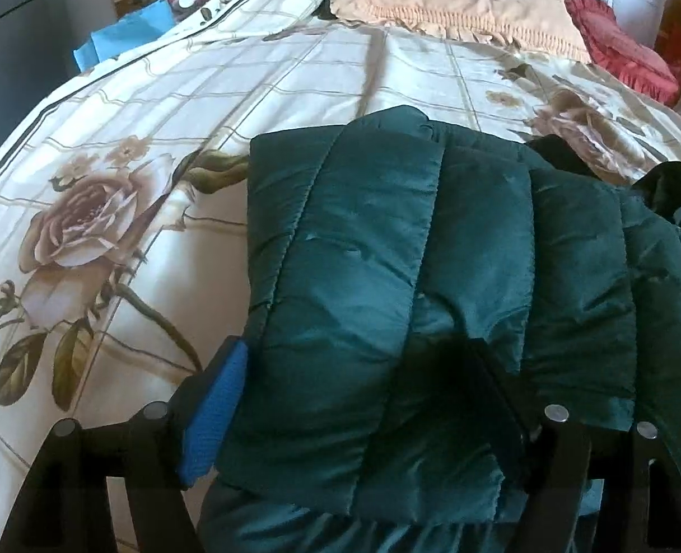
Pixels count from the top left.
is there a dark green puffer jacket here
(yes/no)

Yes.

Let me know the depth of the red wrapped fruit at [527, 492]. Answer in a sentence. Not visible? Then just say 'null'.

null

Do you see a floral bedsheet anywhere? (yes/no)

Yes.

What depth would a depth sensor at the camera report for the surface at [562, 389]? Tell me briefly.

Close to 0.092 m.

Please tell me whether the surface at [242, 277] or the surface at [595, 203] is farther from the camera. Answer in a sentence.

The surface at [242, 277] is more distant.

